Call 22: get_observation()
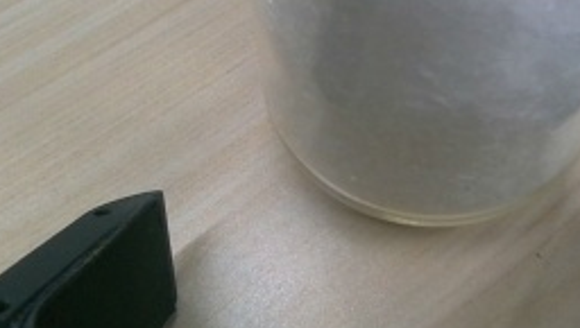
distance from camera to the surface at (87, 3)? Roughly 0.158 metres from the viewpoint.
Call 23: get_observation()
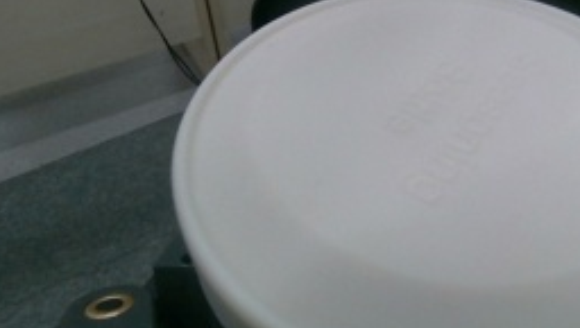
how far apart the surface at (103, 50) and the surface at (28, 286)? Close to 0.621 metres.
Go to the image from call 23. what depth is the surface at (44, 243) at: That's 1.337 metres.
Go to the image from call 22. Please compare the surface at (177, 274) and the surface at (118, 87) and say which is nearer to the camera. The surface at (177, 274) is the nearer one.
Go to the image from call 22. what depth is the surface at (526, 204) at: The depth is 0.109 metres.
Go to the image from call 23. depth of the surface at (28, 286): I'd estimate 1.257 metres.
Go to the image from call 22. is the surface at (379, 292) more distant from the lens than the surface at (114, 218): Yes
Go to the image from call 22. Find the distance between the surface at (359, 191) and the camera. Looks like 0.103 metres.
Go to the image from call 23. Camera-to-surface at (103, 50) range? About 1.394 metres from the camera.
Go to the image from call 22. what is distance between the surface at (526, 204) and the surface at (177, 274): 0.081 metres or so.
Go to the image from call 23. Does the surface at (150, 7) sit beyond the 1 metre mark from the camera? Yes
